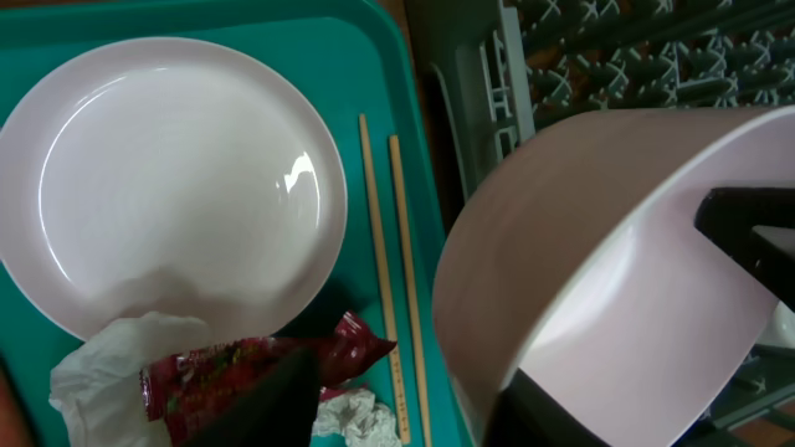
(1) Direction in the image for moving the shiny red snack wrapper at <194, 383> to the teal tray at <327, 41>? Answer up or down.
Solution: Up.
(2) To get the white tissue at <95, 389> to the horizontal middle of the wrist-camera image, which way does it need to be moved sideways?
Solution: Right.
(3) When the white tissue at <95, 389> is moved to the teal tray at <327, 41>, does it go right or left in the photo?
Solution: Right.
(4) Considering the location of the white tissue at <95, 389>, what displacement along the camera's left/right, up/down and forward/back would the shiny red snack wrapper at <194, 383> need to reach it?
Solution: Left 5 cm; down 0 cm; forward 0 cm.
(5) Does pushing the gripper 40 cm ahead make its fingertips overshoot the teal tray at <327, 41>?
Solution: Yes.
